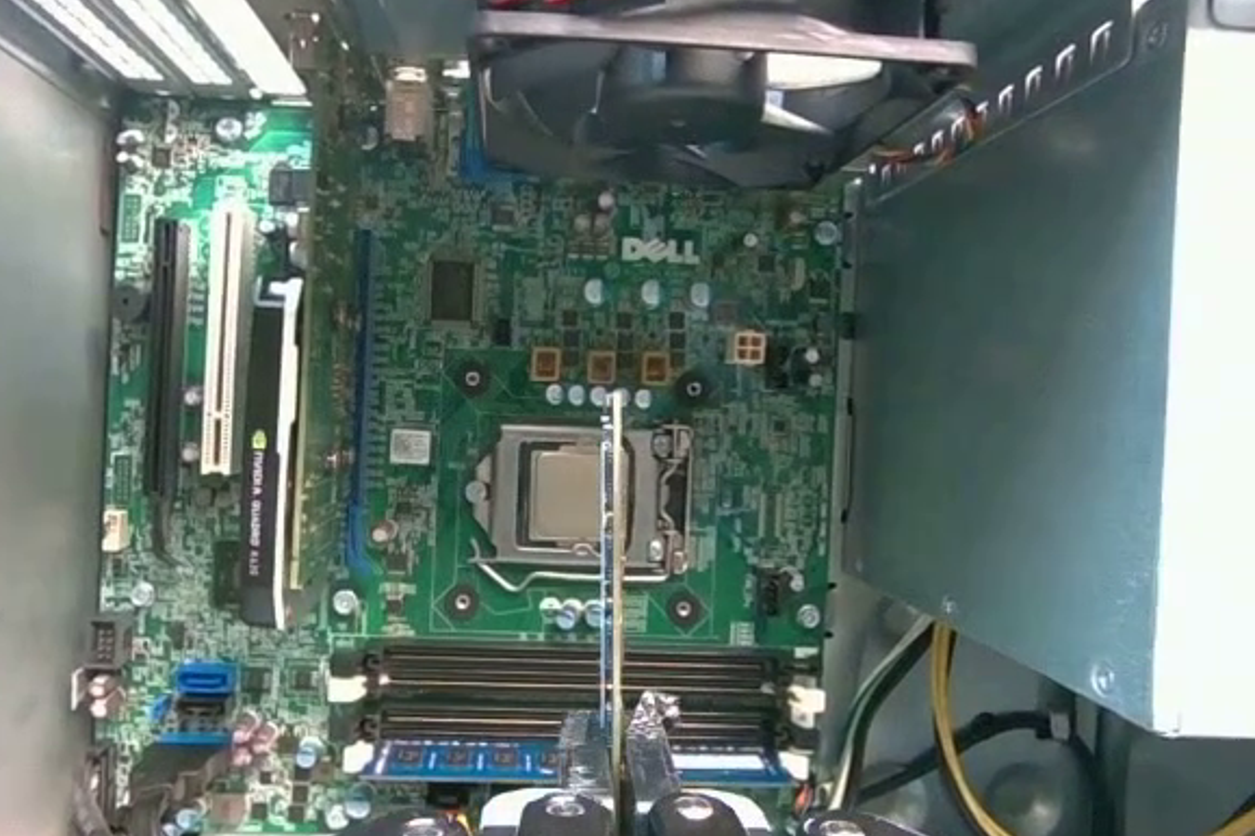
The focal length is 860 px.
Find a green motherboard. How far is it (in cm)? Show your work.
Position in the image: (438, 323)
Endpoints: (109, 437), (830, 473)
Size in the image = √((830 - 109)² + (473 - 437)²) = 722 px
Real size ≈ 24.2 cm
Distance from the camera = focal length × real size / size in the image = 860 × 24.2 / 722 = 28.8 cm
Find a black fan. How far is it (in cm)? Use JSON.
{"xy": [746, 79], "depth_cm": 18.0}
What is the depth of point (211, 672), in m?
0.276
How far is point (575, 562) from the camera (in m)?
0.286
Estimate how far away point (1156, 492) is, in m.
0.157
